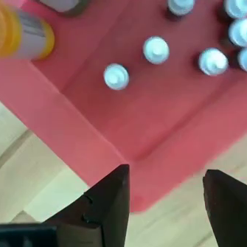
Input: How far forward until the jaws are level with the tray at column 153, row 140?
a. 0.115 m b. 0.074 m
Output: a
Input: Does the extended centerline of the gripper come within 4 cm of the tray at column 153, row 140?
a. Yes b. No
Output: a
